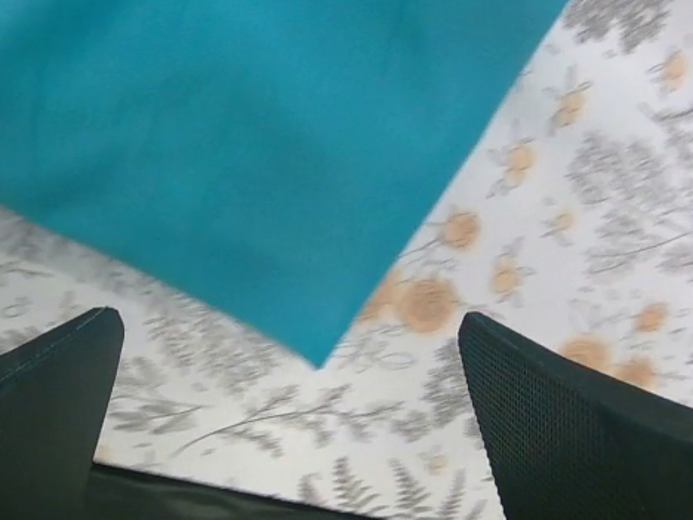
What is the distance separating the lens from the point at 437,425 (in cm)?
30.7

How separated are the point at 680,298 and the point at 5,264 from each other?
34.6cm

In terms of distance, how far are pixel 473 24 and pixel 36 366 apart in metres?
0.21

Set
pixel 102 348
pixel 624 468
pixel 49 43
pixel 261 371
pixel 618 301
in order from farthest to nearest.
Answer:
pixel 618 301, pixel 261 371, pixel 49 43, pixel 102 348, pixel 624 468

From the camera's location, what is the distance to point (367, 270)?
9.72 inches

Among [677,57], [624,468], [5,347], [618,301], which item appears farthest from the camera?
[618,301]

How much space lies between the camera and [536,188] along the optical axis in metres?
0.29

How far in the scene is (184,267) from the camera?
0.723ft

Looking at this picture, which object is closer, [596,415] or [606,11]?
[596,415]

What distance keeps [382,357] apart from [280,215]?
3.82 inches

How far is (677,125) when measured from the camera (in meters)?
0.31

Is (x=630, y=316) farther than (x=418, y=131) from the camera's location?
Yes

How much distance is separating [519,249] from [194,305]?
0.16 m

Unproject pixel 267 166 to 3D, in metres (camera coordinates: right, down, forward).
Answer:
(-0.030, -0.035, 0.217)

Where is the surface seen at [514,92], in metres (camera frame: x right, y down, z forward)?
(0.076, -0.076, 0.271)

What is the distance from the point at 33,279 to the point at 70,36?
0.09 meters

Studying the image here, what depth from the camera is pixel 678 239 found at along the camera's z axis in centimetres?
33.1

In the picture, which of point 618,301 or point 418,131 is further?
point 618,301

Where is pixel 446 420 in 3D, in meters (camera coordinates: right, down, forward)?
(0.051, 0.083, 0.308)

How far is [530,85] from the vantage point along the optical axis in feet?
0.89

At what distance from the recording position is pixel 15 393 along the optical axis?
3.59 inches

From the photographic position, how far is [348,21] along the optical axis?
8.56 inches

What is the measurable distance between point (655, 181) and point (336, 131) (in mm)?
187
